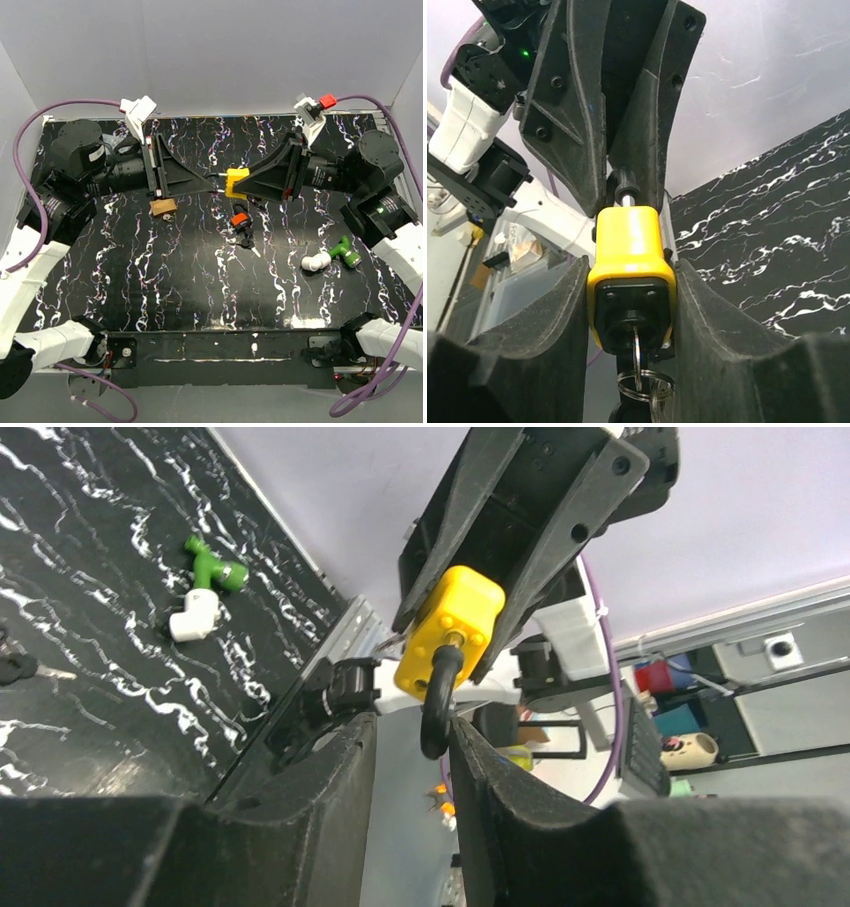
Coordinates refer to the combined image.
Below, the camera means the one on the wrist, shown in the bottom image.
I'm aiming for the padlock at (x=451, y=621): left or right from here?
Right!

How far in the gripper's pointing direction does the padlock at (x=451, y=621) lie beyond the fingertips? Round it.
That'd be 0.03 m.

